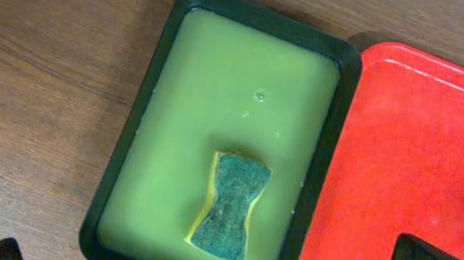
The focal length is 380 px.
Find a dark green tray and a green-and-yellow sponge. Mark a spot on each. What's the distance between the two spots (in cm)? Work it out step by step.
Dark green tray: pixel (129, 218), depth ≈ 35.3 cm
Green-and-yellow sponge: pixel (232, 208), depth ≈ 35.1 cm
Gap across the image ≈ 9.7 cm
Depth gap = 35.3 − 35.1 = 0.2 cm
Total distance = √(gap across the image² + depth gap²) = √(9.7² + 0.2²) = 9.7 cm
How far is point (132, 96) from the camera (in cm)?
37.4
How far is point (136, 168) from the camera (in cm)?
35.9
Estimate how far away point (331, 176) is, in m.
0.375
